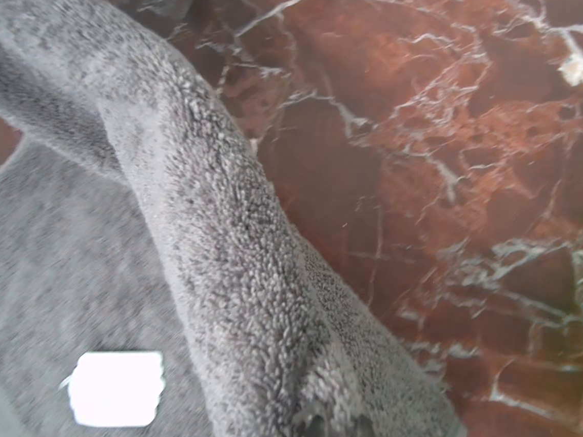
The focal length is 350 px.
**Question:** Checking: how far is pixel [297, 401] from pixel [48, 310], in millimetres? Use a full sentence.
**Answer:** The distance separating pixel [297, 401] and pixel [48, 310] is roughly 247 mm.

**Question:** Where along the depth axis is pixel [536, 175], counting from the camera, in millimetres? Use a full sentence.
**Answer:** Pixel [536, 175] is at a depth of 213 mm.

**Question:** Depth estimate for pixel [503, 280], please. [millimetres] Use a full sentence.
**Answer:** Looking through the camera, pixel [503, 280] is about 201 mm away.

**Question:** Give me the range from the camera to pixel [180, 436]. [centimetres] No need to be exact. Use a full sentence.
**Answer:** Measured from the camera, pixel [180, 436] is 22 cm away.

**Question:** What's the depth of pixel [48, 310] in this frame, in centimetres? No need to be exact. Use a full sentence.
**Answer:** Relative to the camera, pixel [48, 310] sits at a depth of 27 cm.

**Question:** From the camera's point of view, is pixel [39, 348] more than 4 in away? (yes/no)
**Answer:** Yes

